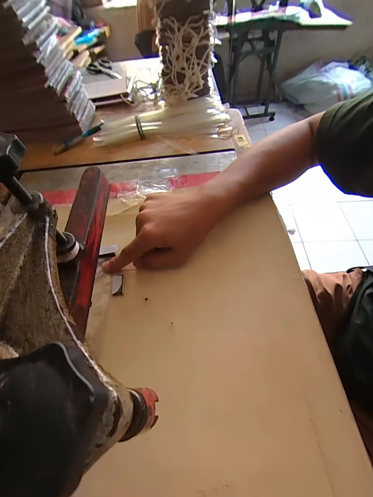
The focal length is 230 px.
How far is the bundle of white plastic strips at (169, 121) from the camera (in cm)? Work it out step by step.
Edge pixels: (93, 138), (227, 113)
Real size ≈ 29.3 cm
Size in the image = √((227 − 93)² + (138 − 113)²) = 136 px
Depth = focal length × real size ÷ size in the image = 230 × 29.3 ÷ 136 = 49.6 cm
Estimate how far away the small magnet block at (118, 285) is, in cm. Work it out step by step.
Edge pixels: (117, 275), (117, 296)
Real size ≈ 2.7 cm
Size in the image = 296 − 275 = 21 px
Depth = focal length × real size ÷ size in the image = 230 × 2.7 ÷ 21 = 29.6 cm
